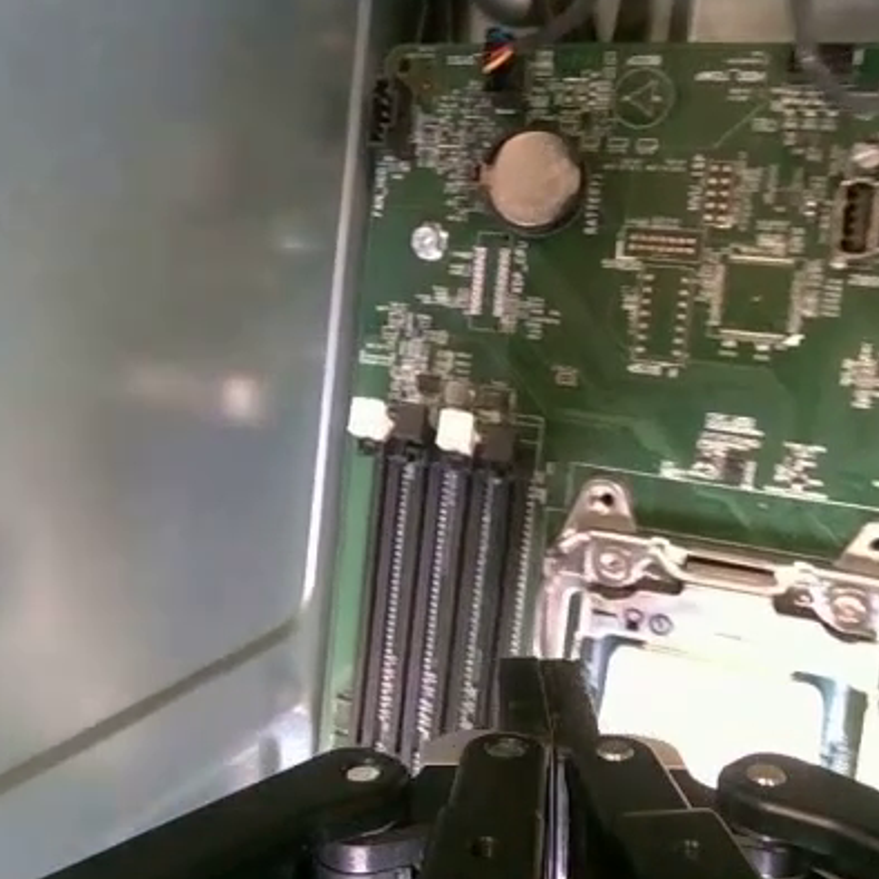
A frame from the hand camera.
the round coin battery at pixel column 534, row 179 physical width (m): 0.02
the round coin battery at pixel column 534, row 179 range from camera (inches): 7
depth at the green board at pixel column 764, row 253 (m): 0.18
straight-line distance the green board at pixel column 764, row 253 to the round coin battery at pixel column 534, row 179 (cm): 5
